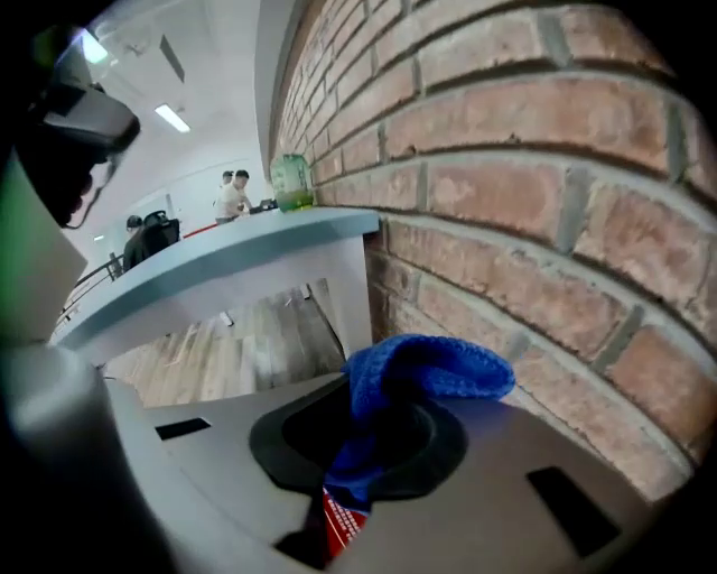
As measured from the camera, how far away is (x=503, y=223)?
9.2 centimetres

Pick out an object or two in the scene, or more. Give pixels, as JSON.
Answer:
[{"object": "blue cloth", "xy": [431, 370]}]

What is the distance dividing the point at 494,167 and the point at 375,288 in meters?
0.24

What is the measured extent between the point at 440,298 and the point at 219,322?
175.9 centimetres

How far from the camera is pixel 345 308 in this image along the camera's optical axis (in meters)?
0.27

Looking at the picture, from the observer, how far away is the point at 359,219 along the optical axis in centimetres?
19.6

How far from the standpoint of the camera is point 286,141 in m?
0.67

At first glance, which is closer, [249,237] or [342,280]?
[249,237]

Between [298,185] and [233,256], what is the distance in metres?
0.34

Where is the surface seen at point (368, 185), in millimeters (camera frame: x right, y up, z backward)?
(10, 147, -220)

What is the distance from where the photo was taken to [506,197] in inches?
3.27

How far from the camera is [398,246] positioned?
0.681ft

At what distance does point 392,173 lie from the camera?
6.70 inches

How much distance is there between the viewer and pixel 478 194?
3.93 inches

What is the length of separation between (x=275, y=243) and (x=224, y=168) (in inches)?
179.69

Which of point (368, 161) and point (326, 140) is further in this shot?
point (326, 140)

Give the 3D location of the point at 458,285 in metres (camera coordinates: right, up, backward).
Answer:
(0.091, 0.003, -0.144)

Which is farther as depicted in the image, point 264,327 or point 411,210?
point 264,327
